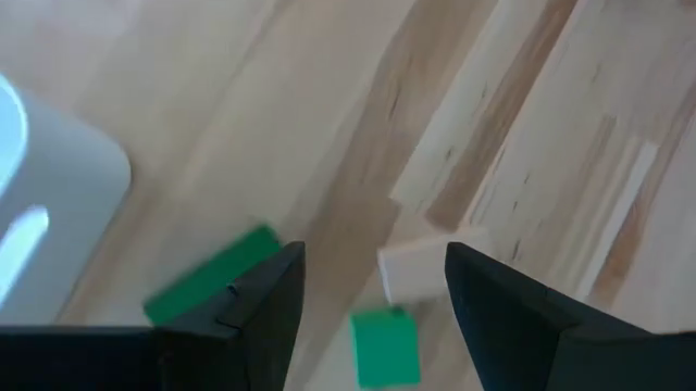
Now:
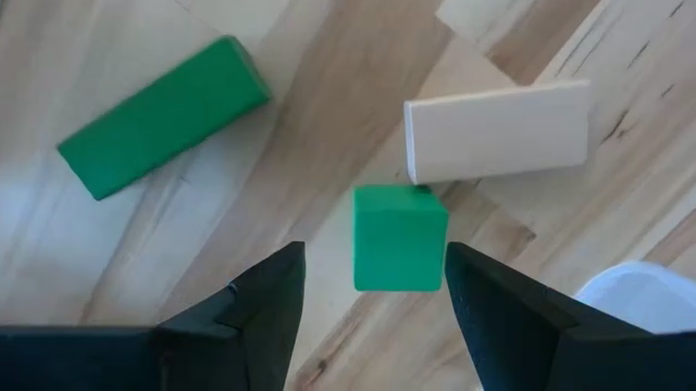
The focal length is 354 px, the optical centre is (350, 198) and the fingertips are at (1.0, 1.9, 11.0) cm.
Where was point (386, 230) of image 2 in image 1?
[377, 340]
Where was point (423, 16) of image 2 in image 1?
[381, 198]
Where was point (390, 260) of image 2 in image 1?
[383, 362]
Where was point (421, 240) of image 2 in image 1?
[401, 345]
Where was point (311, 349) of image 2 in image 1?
out of view
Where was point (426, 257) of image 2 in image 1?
[406, 358]
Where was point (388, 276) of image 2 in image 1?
[383, 375]
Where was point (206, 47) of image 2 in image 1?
[251, 232]
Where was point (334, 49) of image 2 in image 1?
[329, 223]
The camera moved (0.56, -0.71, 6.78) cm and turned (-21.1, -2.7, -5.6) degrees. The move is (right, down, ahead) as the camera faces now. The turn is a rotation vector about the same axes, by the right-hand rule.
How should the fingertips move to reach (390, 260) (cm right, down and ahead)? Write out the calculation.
Same point in image 1: (383, 362)
Lens distortion: small
Corrected for the turn = (383, 362) rotated by (21.1, 2.7, 5.6) degrees = (388, 225)
Shift in y = 225 - 260 = -35 px
Pixels from centre = 225 - 198 = 27 px
Depth = (focal length · move down - pixels from centre · move ahead) / shift = (354 · (-0.71) - 27 · 6.78) / (-35) = (-251.34 - 183.06) / (-35) = -434.4 / (-35) = 12.4 cm
Right of the camera = (x - centre x) · depth / focal length = (390 - 350) · 12.4 / 354 = 1.4 cm
Down from the camera = (y - centre y) · depth / focal length = (260 - 198) · 12.4 / 354 = 2.2 cm
Offset = (right, down, depth) - fingertips = (1.4, 2.2, 12.4) - (1.0, 1.9, 11.0) = (0.4, 0.3, 1.4) cm
If I closed now, would that point be between the fingertips? maybe
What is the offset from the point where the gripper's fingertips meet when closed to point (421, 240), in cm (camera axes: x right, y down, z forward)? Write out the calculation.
Same point in image 1: (401, 345)
Lens distortion: small
Corrected for the turn = (401, 345) rotated by (21.1, 2.7, 5.6) degrees = (406, 212)
Shift in y = 212 - 240 = -28 px
Pixels from centre = 212 - 198 = 14 px
Depth = (focal length · move down - pixels from centre · move ahead) / shift = (354 · (-0.71) - 14 · 6.78) / (-28) = (-251.34 - 94.92) / (-28) = -346.26 / (-28) = 12.4 cm
Right of the camera = (x - centre x) · depth / focal length = (421 - 350) · 12.4 / 354 = 2.5 cm
Down from the camera = (y - centre y) · depth / focal length = (240 - 198) · 12.4 / 354 = 1.5 cm
Offset = (right, down, depth) - fingertips = (2.5, 1.5, 12.4) - (1.0, 1.9, 11.0) = (1.5, -0.4, 1.4) cm
If I closed now, would that point be between the fingertips? no
